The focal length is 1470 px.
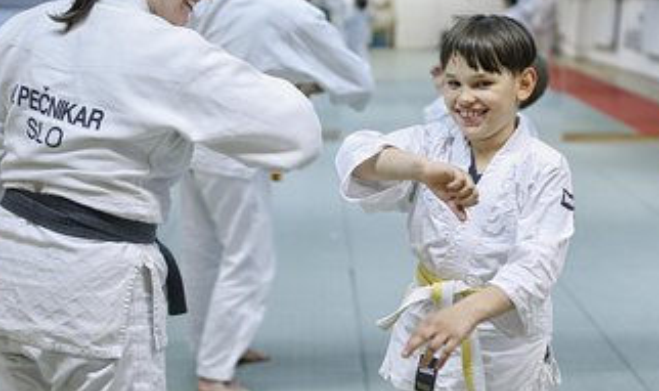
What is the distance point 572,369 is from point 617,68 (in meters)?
18.9

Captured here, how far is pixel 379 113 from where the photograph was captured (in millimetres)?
16443

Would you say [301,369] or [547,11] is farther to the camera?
[547,11]

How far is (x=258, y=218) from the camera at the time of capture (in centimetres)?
576

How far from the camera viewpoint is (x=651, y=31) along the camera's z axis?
21409 millimetres

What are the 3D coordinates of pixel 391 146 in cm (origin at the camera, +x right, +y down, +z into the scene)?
(13, -10, 303)

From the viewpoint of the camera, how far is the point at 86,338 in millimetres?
2939

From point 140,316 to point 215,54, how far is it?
0.55 m

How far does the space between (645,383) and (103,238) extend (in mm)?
3460

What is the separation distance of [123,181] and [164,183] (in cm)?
15

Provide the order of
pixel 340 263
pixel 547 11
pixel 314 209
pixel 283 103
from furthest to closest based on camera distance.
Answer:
pixel 547 11
pixel 314 209
pixel 340 263
pixel 283 103

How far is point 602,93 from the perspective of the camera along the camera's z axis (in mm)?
20043

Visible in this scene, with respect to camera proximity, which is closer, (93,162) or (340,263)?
(93,162)

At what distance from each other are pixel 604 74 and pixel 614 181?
1175cm

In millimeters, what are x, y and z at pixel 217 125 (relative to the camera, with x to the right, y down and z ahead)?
(-217, -136, 2895)

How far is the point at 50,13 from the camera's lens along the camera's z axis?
121 inches

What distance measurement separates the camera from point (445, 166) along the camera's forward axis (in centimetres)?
282

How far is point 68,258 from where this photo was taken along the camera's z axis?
116 inches

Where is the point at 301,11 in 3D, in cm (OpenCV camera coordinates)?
(-11, -71, 566)

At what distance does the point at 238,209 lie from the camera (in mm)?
5711

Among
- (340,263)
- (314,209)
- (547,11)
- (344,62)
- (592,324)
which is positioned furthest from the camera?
(547,11)

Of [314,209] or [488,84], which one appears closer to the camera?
[488,84]

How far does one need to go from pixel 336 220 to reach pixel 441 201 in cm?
707
